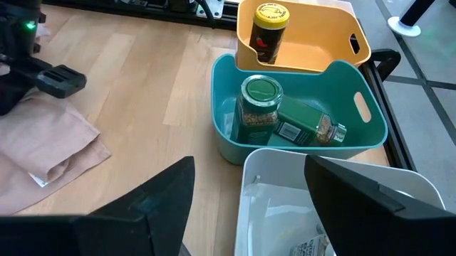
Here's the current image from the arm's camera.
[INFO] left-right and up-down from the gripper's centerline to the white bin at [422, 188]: 18.9 centimeters to the right / 8.5 centimeters down
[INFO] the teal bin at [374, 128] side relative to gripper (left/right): Right
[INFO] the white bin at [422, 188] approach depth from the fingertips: 10.1 centimeters
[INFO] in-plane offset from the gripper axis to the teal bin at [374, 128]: 17.1 centimeters to the right / 4.5 centimeters down
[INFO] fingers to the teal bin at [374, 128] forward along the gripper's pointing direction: 16.8 centimeters
